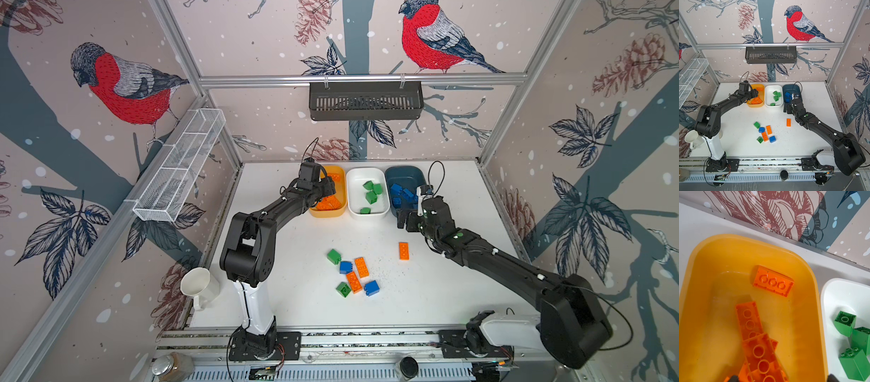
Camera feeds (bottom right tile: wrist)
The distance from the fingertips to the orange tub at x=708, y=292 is 15.6cm.
